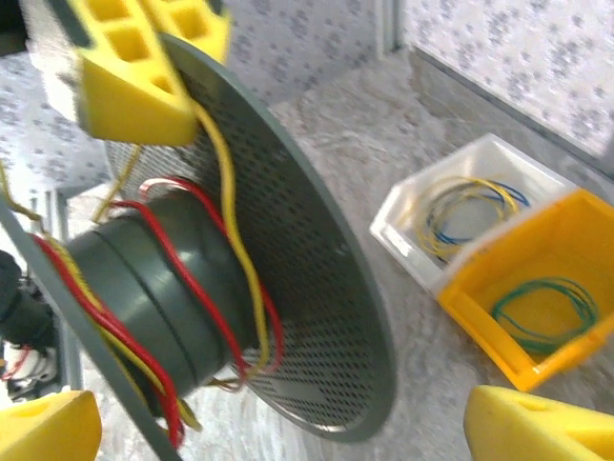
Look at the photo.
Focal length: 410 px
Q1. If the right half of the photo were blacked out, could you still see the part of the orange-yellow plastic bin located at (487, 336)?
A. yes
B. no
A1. B

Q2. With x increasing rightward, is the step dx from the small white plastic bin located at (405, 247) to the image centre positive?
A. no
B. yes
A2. A

